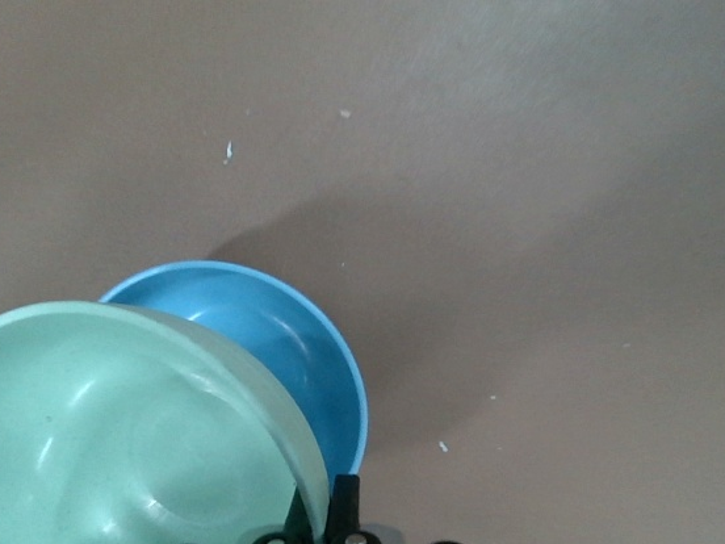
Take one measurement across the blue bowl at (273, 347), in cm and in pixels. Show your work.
Physical size ≈ 11.2 cm
Opposite edges: (162, 266), (367, 430)
Size in the image = sqrt((367 - 162)^2 + (430 - 266)^2) = 263 px
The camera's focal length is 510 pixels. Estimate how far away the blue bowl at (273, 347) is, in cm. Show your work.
Depth = focal length * physical size / size in the image = 510 * 11.2 / 263 = 21.7 cm
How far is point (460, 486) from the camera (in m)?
0.27
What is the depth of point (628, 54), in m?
0.22
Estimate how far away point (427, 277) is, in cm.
24.7
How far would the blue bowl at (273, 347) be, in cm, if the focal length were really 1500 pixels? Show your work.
Depth = focal length * physical size / size in the image = 1500 * 11.2 / 263 = 63.9 cm
